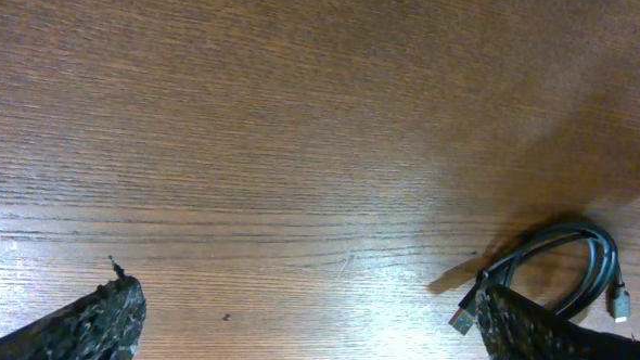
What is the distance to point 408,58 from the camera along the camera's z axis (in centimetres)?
16.9

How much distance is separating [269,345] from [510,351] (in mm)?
170

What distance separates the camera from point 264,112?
0.17 m

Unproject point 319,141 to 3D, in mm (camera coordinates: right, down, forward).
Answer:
(0, -19, 177)

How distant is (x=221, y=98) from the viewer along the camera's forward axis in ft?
0.52

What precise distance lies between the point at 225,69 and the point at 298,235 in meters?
0.09

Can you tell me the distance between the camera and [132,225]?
17.5 centimetres

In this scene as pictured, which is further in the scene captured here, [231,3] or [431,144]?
[431,144]

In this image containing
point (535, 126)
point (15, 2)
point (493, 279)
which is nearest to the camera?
point (15, 2)

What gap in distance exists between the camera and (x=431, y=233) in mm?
212

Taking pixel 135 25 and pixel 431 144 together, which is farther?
pixel 431 144

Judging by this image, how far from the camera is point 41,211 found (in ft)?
0.54

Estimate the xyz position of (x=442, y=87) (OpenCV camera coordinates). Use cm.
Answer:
(6.2, -4.7, 17.8)

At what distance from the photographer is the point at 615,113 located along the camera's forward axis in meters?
0.20

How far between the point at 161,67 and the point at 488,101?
162 mm

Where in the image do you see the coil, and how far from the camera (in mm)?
(567, 264), 245 mm

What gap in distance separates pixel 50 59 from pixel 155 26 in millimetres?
44

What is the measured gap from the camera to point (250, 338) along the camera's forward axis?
21.6 centimetres
